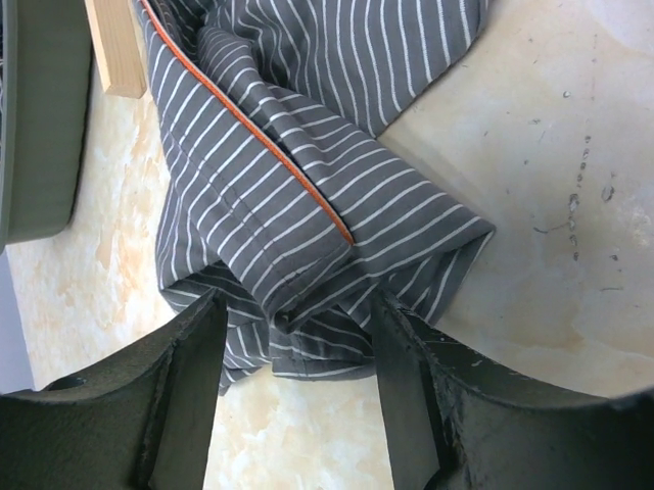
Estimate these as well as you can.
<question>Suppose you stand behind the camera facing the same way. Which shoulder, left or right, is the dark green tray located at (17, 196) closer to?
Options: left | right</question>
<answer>left</answer>
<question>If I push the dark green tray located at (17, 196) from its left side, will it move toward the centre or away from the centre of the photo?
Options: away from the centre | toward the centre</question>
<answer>toward the centre</answer>
